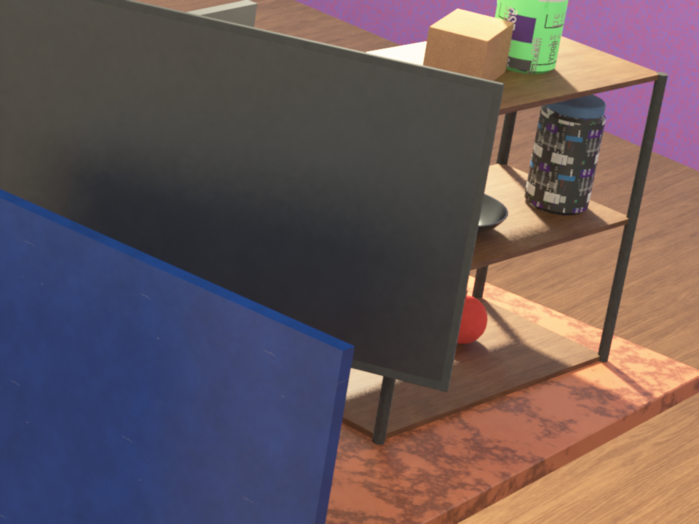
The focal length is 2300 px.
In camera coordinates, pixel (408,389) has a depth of 293 centimetres.
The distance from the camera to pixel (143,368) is 250 centimetres.
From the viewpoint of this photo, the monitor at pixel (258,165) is 263 centimetres away.
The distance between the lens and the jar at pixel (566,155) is 299 centimetres.
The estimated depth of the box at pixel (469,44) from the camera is 277 centimetres.
